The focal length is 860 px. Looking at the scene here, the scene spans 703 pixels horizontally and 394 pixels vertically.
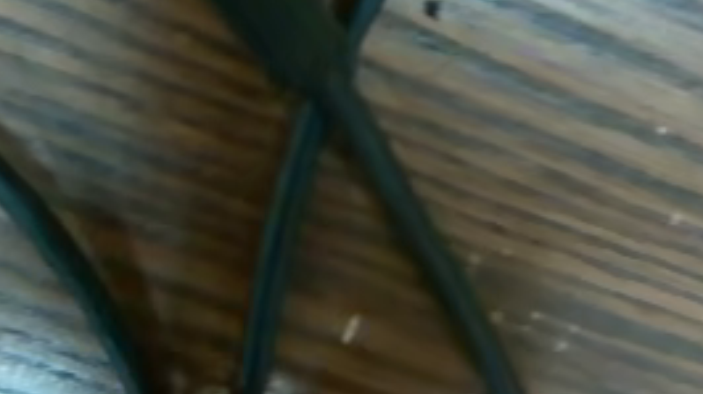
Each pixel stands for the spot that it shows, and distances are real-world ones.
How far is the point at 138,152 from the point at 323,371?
0.031 metres

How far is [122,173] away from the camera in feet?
0.275

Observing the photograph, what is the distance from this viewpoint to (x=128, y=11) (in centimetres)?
7.8

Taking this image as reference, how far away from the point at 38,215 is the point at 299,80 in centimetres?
3.0

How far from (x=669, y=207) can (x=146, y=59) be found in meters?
0.053

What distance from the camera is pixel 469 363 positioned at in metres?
0.094

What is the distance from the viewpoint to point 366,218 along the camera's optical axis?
87 millimetres

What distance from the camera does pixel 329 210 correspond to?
0.285 feet

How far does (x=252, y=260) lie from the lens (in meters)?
0.088

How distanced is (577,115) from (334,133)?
0.076 ft

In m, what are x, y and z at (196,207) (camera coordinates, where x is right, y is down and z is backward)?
(-0.016, 0.001, -0.086)

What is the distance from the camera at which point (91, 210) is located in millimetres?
85

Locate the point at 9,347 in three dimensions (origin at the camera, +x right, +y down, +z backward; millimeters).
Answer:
(-37, 16, -89)

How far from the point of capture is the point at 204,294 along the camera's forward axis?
0.089 meters

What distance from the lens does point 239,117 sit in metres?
0.083

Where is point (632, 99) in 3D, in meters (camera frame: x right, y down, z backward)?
(0.026, -0.009, -0.085)

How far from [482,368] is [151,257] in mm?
37

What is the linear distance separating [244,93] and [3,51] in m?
0.023
